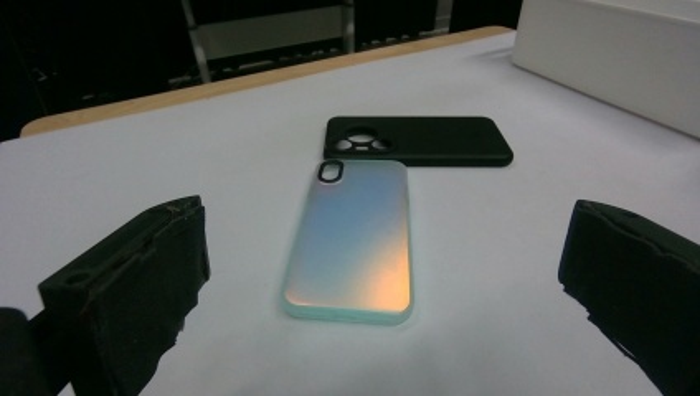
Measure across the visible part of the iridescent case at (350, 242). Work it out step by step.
True size ≈ 7.2 cm
Endpoints: (294, 242), (408, 242)
Apparent size = 408 - 294 = 114 px
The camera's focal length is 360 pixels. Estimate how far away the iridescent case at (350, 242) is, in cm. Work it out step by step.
Depth = focal length · true size / apparent size = 360 · 7.2 / 114 = 22.7 cm
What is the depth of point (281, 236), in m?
0.25
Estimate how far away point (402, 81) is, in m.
0.46
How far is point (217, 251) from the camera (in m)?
0.24
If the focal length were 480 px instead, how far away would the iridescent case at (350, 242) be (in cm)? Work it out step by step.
Depth = focal length · true size / apparent size = 480 · 7.2 / 114 = 30.3 cm
